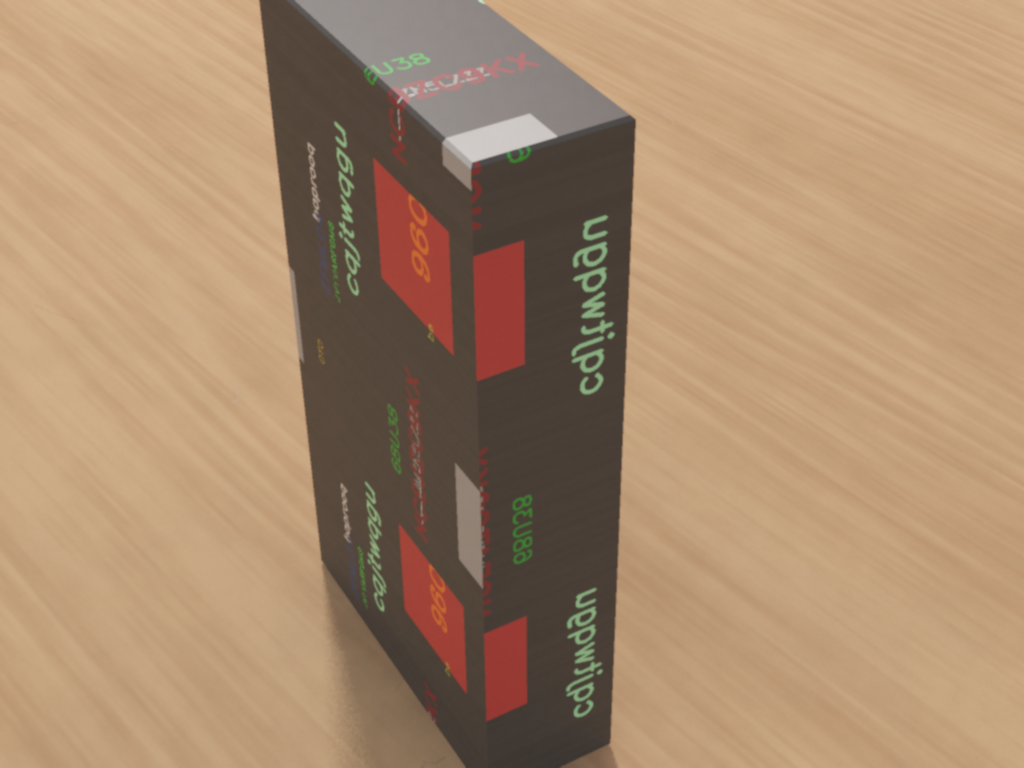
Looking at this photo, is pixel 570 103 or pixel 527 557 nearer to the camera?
pixel 570 103

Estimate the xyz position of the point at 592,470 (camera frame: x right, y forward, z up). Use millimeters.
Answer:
(17, 358, -19)

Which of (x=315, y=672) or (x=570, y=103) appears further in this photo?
(x=315, y=672)

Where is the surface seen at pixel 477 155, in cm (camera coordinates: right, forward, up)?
(-0.6, 29.8, 4.1)

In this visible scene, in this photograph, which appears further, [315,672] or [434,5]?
[315,672]

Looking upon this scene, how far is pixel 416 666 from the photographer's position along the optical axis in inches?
16.66

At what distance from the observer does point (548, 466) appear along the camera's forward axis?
350 mm

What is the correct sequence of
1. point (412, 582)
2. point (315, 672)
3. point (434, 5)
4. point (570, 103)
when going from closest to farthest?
point (570, 103), point (434, 5), point (412, 582), point (315, 672)

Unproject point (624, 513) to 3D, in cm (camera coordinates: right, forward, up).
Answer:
(3.3, 48.7, -3.8)

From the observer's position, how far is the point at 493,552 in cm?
35.6

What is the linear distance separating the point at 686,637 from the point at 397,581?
8.5 centimetres

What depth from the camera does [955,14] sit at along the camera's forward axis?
74.3 cm

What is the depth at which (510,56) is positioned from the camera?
329 mm

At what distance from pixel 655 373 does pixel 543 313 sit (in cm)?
21.9

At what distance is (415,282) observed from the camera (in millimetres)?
338

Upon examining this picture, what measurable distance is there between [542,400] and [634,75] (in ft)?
1.276

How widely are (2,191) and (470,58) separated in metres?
0.356

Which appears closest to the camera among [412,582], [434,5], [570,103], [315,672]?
[570,103]

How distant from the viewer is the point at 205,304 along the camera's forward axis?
0.573 m

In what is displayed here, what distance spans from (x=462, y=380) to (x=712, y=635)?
0.150 metres

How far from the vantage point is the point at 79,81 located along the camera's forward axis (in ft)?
2.301

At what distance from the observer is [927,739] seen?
1.379 ft

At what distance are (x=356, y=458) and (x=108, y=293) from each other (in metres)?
0.202
